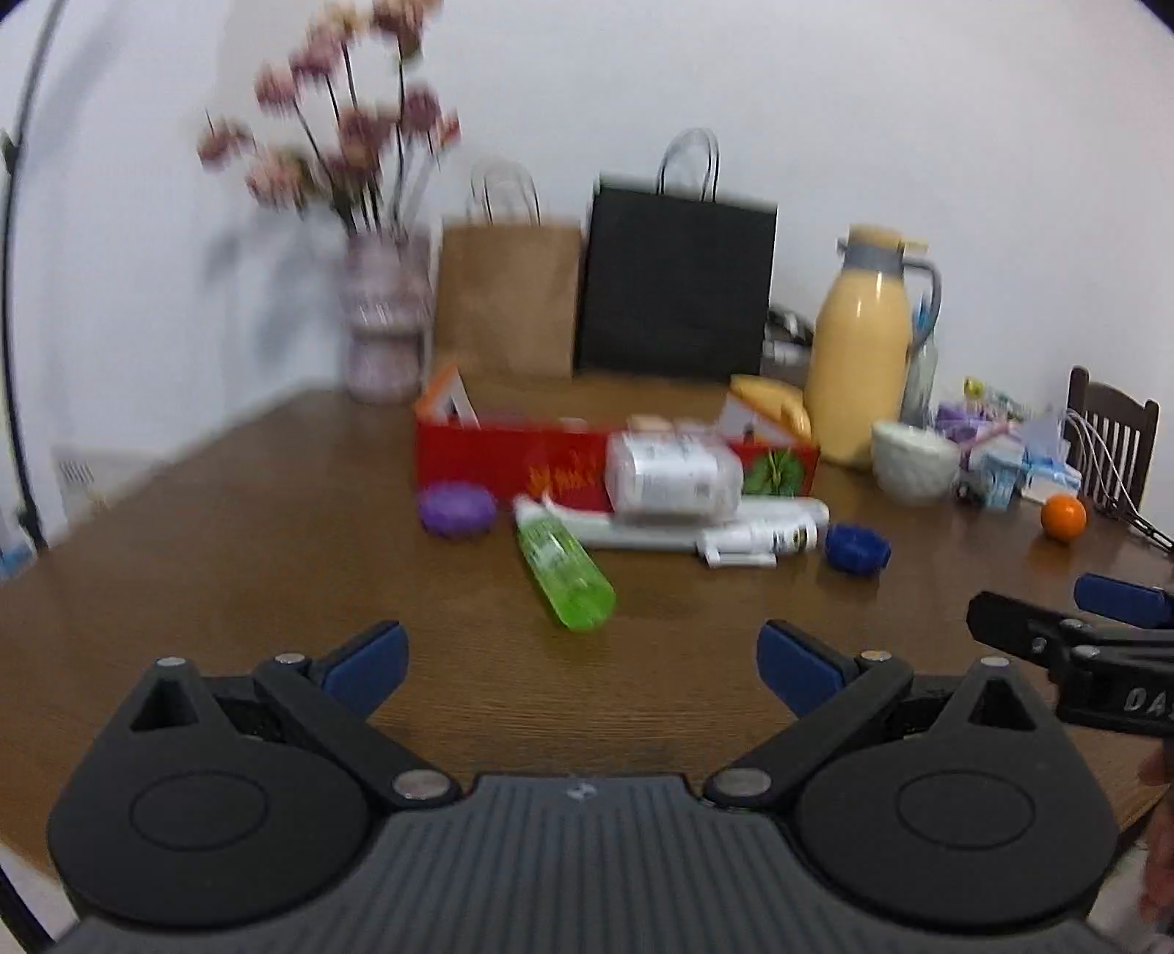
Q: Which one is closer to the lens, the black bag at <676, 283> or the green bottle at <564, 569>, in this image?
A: the green bottle
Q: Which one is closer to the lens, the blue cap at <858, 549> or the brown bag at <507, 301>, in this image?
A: the blue cap
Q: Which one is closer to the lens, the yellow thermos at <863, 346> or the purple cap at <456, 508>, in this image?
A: the purple cap
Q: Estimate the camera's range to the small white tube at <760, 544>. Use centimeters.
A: 37.0 centimeters
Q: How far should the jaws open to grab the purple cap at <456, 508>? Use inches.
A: 2.2 inches
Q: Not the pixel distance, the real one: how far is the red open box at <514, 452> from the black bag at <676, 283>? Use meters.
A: 0.416 meters
